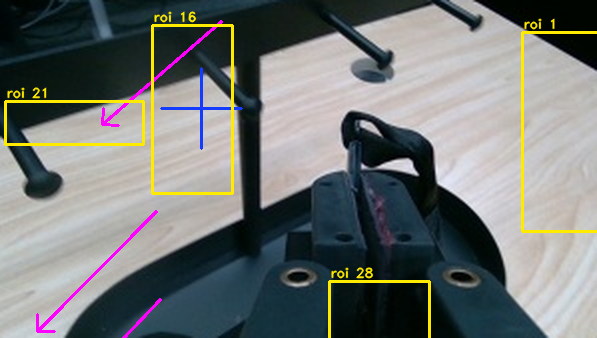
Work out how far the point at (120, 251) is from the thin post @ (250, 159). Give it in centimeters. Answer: Approximately 14.5 centimetres.
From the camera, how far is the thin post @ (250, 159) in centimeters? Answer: Approximately 23.6 centimetres.
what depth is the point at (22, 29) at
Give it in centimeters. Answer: Approximately 161.2 centimetres.
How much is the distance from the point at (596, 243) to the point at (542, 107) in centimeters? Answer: Approximately 17.7 centimetres.
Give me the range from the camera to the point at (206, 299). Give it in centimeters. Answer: Approximately 29.0 centimetres.
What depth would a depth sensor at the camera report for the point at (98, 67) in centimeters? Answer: Approximately 14.5 centimetres.
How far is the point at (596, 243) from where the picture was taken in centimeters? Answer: Approximately 34.2 centimetres.
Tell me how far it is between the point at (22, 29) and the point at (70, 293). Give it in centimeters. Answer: Approximately 167.6 centimetres.
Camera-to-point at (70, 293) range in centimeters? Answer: Approximately 29.1 centimetres.
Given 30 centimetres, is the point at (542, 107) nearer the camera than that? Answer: No.
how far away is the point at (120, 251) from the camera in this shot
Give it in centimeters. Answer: Approximately 31.6 centimetres.
